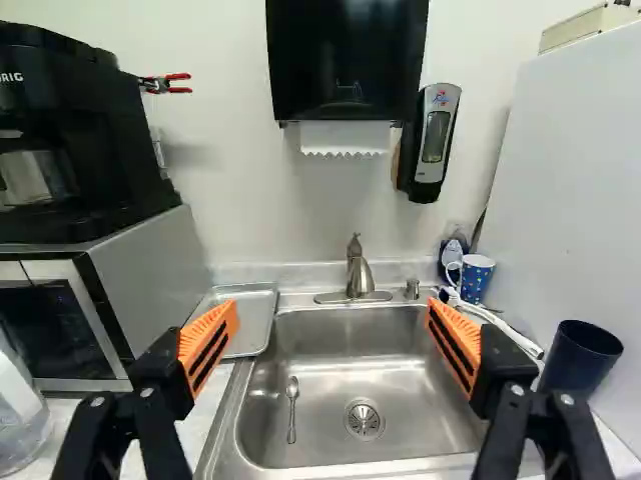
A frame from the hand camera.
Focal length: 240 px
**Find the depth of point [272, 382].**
657 mm

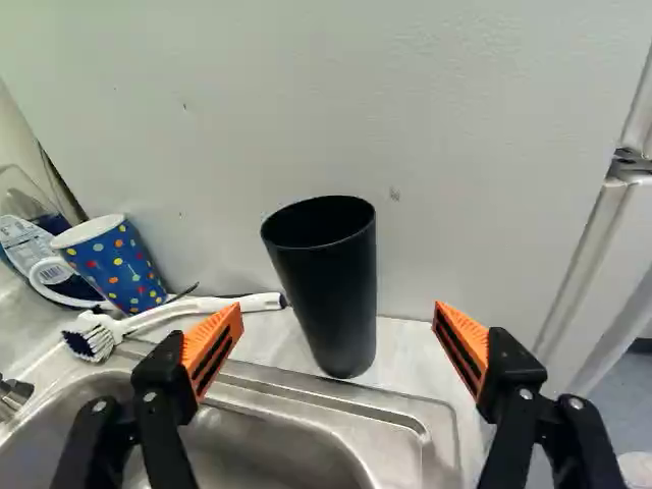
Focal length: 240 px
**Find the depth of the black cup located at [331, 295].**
179 mm

